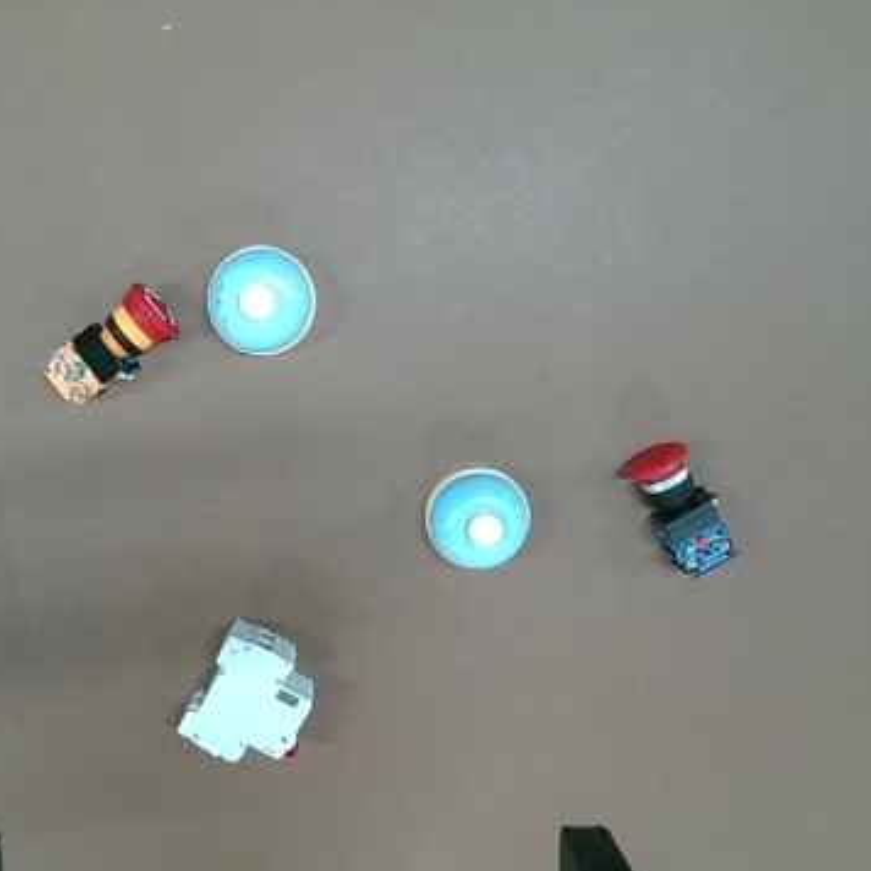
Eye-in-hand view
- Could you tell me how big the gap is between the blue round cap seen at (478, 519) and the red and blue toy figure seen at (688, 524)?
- Roughly 2.5 in.
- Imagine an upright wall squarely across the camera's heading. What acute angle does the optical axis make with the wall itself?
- Roughly 9 degrees.
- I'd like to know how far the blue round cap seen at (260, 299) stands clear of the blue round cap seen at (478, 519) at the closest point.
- Roughly 4.9 in.
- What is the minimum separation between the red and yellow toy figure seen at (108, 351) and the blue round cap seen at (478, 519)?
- Roughly 7.1 in.
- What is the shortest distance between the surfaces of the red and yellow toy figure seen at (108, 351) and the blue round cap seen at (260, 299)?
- Roughly 0.7 in.
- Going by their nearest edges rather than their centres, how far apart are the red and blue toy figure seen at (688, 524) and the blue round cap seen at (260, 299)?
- Roughly 8.2 in.
